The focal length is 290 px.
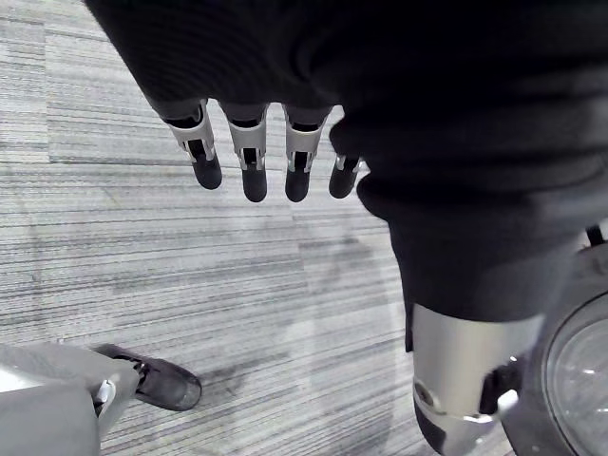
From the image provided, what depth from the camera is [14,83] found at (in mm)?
504

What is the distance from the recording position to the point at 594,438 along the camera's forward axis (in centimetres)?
43.3

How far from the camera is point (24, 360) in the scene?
0.641 ft

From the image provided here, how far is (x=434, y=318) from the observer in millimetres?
69

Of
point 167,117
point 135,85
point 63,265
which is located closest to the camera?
point 167,117

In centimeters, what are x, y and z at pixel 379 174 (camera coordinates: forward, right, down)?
(6.5, 1.5, -1.4)

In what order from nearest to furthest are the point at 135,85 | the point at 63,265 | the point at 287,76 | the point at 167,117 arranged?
the point at 287,76
the point at 167,117
the point at 63,265
the point at 135,85

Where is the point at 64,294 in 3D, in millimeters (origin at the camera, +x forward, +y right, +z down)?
(457, -394, 92)

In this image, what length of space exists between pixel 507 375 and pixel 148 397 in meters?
0.552

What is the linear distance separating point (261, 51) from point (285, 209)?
0.602m

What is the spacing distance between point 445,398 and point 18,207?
64.7 centimetres

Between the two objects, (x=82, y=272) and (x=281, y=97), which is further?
(x=82, y=272)

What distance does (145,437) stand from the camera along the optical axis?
1.479ft

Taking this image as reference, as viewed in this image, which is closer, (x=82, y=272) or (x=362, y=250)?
(x=82, y=272)

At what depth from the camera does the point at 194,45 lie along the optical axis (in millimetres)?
62

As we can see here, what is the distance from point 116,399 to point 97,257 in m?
0.324

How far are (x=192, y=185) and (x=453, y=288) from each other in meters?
0.604

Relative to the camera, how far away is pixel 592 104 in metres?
0.042

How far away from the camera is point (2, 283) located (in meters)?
0.429

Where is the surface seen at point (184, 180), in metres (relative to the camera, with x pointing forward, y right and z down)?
(0.584, -0.258, -0.114)

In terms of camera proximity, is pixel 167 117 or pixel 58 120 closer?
pixel 167 117

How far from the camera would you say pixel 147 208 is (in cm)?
54.2

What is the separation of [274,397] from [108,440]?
0.260 metres
